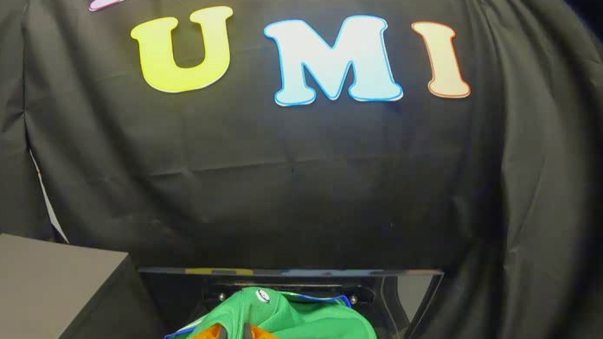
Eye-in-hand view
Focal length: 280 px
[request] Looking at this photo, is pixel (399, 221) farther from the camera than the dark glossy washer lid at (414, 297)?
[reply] yes
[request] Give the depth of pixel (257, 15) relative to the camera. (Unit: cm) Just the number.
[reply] 71.6
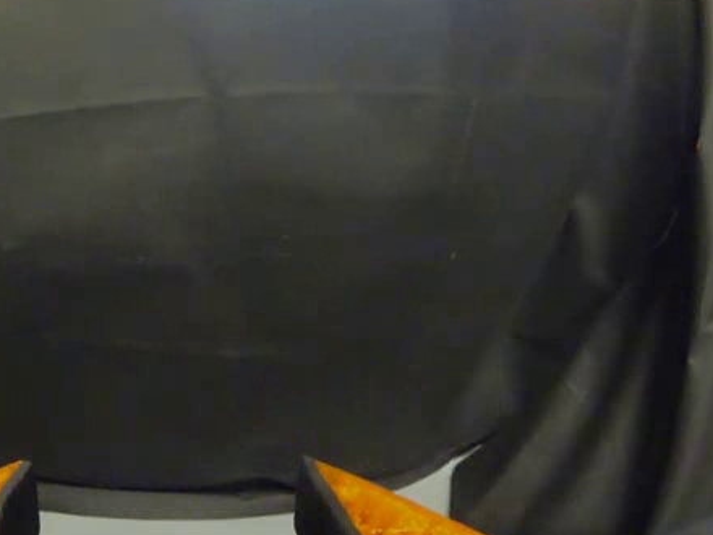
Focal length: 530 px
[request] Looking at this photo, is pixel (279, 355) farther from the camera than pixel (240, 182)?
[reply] yes
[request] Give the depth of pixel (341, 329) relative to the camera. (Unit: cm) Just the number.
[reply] 78.0
